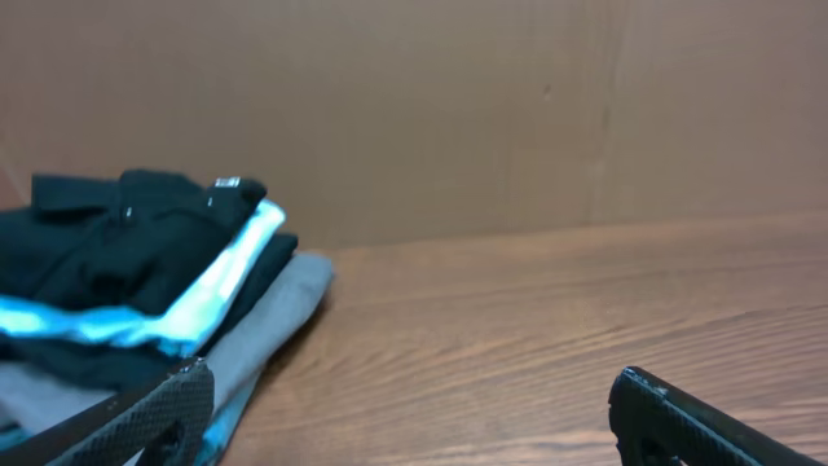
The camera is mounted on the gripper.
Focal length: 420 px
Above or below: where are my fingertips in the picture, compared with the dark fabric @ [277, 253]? below
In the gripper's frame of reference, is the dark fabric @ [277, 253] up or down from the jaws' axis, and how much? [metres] 0.142 metres down
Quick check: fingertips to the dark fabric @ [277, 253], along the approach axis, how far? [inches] 12.6 inches
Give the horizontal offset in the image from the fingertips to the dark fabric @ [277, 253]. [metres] 0.146 metres left
